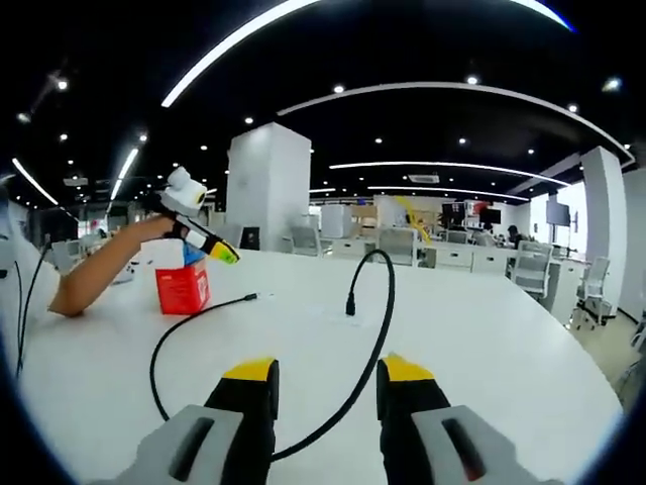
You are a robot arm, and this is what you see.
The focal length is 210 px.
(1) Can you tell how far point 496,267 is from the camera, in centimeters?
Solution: about 164.9 cm
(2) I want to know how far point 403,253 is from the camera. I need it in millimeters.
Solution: about 2091 mm
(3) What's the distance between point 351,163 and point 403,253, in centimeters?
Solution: about 356.9 cm
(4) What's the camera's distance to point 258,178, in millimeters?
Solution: about 2903 mm
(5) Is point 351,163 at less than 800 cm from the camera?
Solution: yes
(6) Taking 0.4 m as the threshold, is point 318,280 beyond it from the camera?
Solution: yes
